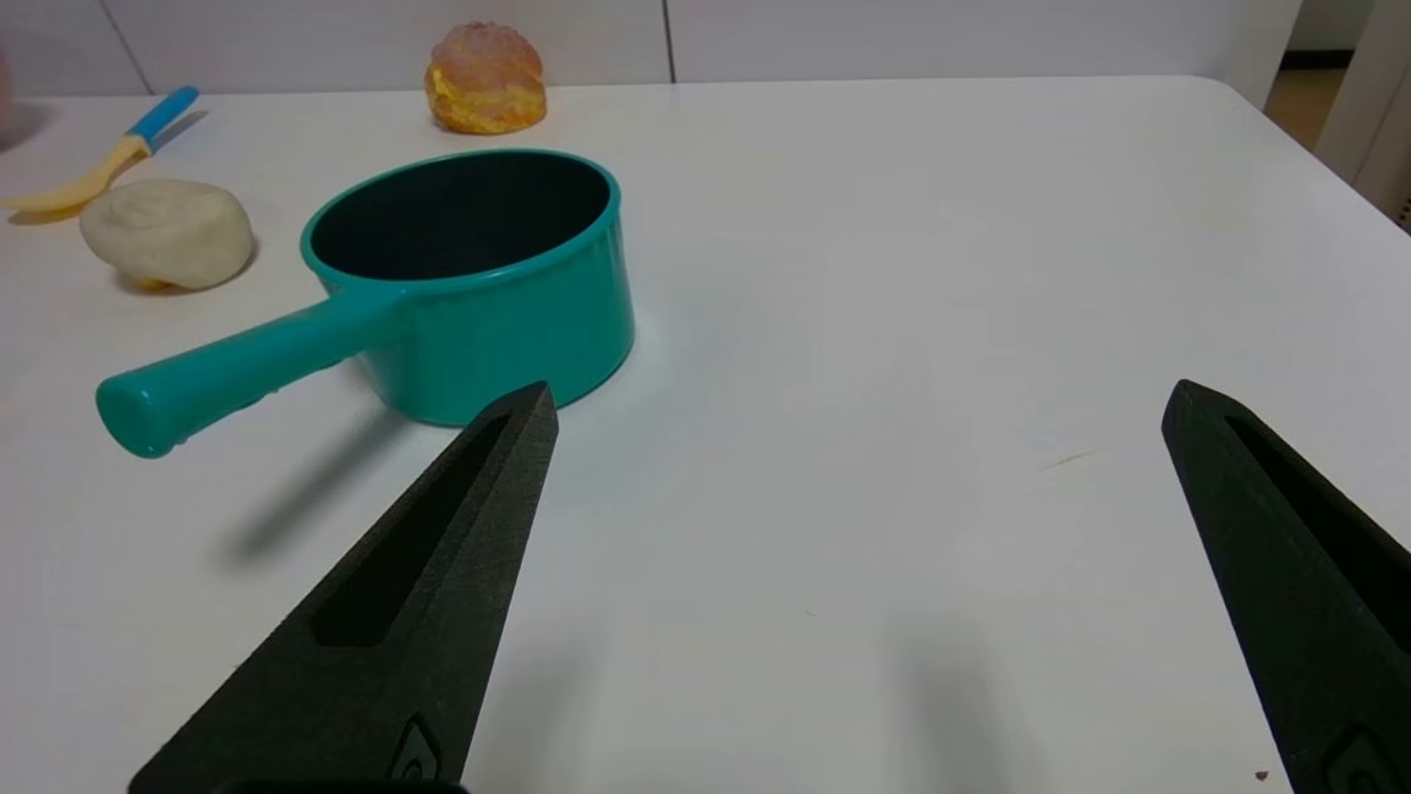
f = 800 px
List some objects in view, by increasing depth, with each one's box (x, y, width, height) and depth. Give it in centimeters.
- teal saucepan: [97, 149, 536, 309]; 24.6 cm
- orange brown bread roll: [424, 22, 123, 113]; 50.3 cm

